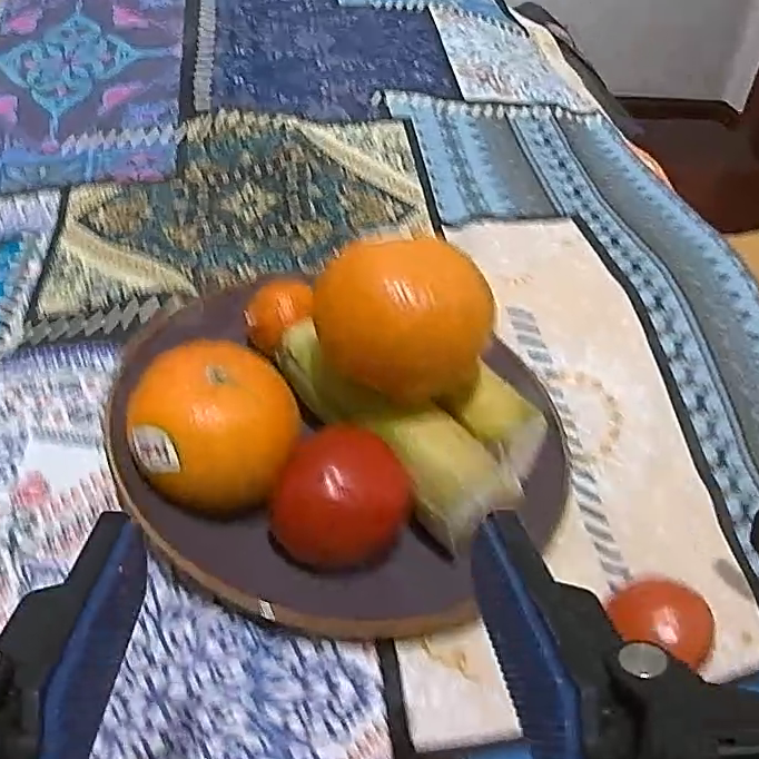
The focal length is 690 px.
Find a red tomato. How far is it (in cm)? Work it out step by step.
Position in the image: (338, 509)
Endpoints: (309, 567), (374, 435)
Size in pixels = √((374 - 309)² + (567 - 435)²) = 147 px
Real size ≈ 5.0 cm
Depth = focal length × real size / size in pixels = 690 × 5.0 / 147 = 23.5 cm
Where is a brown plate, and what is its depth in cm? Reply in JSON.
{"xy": [419, 594], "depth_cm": 23.0}
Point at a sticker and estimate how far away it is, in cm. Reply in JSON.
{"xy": [153, 449], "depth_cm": 22.7}
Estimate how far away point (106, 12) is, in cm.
50.3
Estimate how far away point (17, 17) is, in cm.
49.3
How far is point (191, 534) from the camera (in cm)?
23.3
